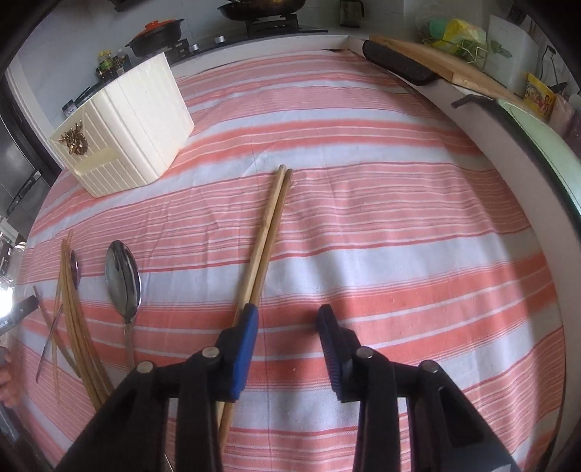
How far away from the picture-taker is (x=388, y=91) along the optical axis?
0.259 m

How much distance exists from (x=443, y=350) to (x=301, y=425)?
0.095 meters

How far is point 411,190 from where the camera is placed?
16.0 centimetres

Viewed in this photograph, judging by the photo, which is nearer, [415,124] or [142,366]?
[142,366]

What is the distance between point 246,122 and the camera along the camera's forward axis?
230 millimetres

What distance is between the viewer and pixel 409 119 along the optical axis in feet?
0.696

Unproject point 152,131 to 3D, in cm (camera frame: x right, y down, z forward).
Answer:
(-13.9, -12.5, 17.7)

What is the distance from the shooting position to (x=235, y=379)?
68mm

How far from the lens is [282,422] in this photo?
0.098m

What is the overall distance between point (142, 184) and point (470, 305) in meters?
0.322

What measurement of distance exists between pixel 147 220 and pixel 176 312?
3.98 inches

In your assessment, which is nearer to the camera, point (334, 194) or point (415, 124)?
point (334, 194)

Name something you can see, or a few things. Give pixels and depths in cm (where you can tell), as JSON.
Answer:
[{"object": "holder", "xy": [127, 123], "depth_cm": 14.3}, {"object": "cutting board", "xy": [435, 61]}, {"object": "spoon", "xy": [123, 279], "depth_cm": 13.9}]

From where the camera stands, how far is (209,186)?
0.188 metres

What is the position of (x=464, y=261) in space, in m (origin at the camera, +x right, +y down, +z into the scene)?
(0.129, 0.008, 0.124)

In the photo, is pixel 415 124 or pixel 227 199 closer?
pixel 227 199

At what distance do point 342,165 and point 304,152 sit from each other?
0.038 meters

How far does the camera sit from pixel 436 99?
0.673ft
